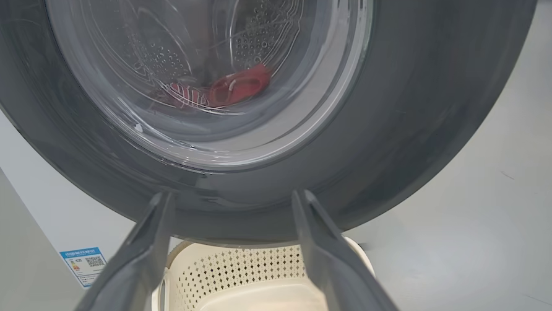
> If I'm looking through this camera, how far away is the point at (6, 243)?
56.4 cm
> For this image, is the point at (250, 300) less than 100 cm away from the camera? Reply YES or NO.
YES
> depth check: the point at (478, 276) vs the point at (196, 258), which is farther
The point at (478, 276)
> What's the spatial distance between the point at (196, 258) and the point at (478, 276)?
47.1 cm
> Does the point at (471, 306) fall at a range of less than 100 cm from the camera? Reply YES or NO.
YES
